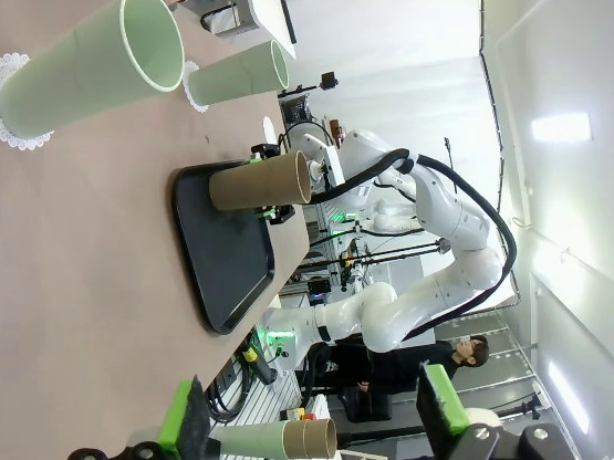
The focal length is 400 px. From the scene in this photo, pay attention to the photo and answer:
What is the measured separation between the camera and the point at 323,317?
1.090 metres

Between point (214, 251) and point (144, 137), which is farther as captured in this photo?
point (214, 251)

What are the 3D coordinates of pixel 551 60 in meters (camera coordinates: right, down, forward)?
(2.087, -1.476, 2.784)

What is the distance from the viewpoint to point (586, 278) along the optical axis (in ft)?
9.382

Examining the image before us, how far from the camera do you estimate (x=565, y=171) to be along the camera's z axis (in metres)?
2.989

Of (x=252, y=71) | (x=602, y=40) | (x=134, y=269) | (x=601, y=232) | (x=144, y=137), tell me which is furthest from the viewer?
(x=601, y=232)

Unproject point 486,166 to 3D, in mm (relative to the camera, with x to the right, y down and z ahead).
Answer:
(1783, -643, 3700)

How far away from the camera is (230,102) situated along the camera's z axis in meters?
0.900

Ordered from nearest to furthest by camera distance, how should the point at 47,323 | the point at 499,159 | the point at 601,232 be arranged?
the point at 47,323
the point at 601,232
the point at 499,159

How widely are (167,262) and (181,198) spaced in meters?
0.113

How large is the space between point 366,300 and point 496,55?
12.143ft

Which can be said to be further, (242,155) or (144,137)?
(242,155)

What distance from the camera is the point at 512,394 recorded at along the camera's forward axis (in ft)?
12.185

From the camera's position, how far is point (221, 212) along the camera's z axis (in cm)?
72.0

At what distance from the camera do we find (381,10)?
2.917 m

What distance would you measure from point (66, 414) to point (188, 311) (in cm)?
27.1

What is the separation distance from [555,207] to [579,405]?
1962 mm

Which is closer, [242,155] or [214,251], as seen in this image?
[214,251]

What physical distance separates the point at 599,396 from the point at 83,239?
391.8 centimetres

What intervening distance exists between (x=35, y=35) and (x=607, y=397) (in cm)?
394.8

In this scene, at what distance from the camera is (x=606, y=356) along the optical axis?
259.0 centimetres

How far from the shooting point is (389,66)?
3236 millimetres

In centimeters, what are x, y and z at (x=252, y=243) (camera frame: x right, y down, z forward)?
(-11.7, 3.0, 86.2)
